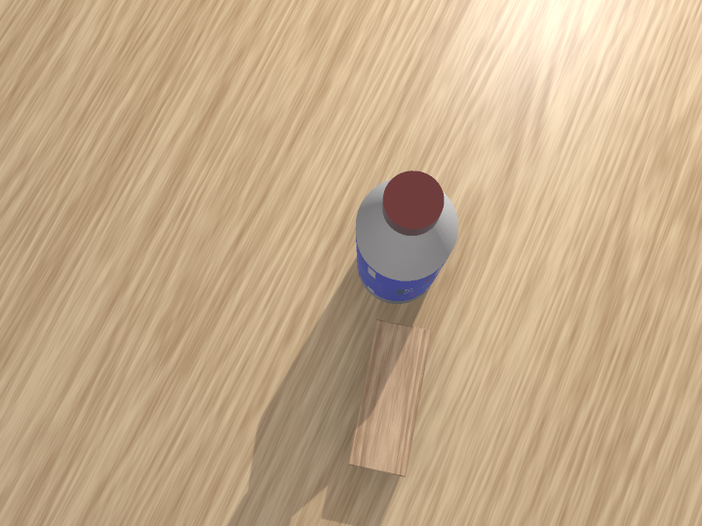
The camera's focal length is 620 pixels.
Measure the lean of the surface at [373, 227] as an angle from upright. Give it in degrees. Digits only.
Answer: 27
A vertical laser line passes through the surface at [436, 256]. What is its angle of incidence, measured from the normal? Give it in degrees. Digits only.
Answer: 63
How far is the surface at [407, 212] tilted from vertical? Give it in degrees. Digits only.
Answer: 90
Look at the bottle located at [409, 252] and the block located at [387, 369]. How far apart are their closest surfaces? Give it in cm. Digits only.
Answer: 1.7
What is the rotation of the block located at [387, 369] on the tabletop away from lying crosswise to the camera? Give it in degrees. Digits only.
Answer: 78
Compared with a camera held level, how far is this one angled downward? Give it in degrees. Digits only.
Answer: 78
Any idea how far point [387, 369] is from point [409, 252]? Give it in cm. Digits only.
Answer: 11.0
